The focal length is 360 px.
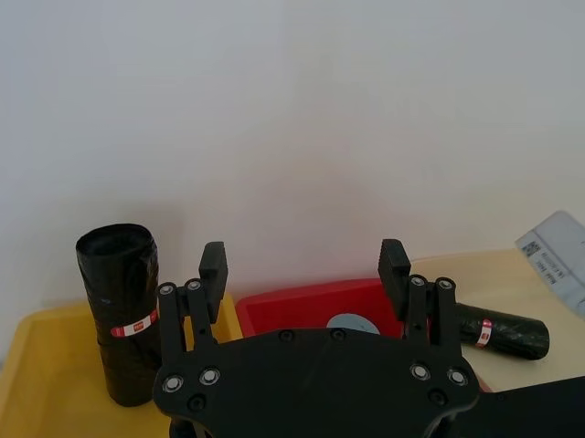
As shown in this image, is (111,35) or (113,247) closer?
(111,35)

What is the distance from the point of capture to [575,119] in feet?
1.39

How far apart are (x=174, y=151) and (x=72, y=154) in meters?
0.07

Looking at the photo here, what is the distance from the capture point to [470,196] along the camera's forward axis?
426 mm

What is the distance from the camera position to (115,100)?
24.6 cm

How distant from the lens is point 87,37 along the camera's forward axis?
0.23 meters

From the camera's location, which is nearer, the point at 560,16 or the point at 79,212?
the point at 79,212

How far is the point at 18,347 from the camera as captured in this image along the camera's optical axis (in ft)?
0.96

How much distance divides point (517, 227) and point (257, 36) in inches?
17.09

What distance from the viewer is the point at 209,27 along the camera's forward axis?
248 millimetres

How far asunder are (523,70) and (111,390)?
493 mm

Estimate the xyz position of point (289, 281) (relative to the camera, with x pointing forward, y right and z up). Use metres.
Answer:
(0.382, -0.002, -0.065)

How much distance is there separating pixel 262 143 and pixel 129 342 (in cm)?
19.2

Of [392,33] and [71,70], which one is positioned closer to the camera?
[71,70]

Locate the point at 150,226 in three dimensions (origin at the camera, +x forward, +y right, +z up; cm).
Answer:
(29.7, -11.7, -0.5)

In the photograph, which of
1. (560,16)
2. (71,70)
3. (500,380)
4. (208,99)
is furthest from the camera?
(500,380)

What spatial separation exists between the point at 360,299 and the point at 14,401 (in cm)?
32.5

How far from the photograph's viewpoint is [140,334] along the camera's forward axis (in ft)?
0.93

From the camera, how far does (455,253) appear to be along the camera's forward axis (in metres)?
0.46

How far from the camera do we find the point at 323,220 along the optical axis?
36.0 centimetres

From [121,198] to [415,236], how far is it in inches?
12.37

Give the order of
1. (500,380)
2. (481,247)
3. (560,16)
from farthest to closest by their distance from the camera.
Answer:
(481,247) > (500,380) > (560,16)

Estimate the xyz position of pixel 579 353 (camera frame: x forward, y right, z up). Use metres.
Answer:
(0.477, 0.386, -0.179)
